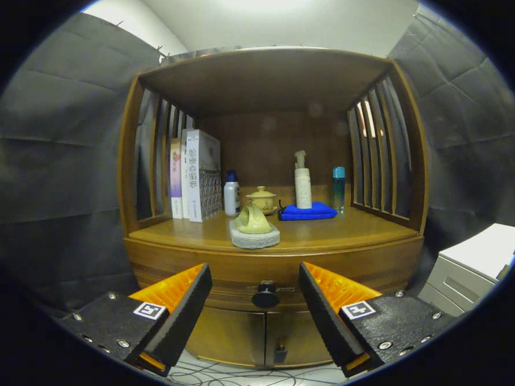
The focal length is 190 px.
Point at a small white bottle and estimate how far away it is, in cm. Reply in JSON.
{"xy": [233, 185], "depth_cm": 49.1}
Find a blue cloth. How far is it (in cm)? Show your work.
Pixel: (320, 211)
Edges: (279, 213), (333, 209)
Size in pixels = √((333 - 279)² + (213 - 209)²) = 54 px
True size ≈ 13.2 cm
Depth = focal length · true size / size in pixels = 190 · 13.2 / 54 = 46.4 cm
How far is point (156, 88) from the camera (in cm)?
34.7
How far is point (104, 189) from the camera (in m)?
0.687
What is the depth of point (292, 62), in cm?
28.6
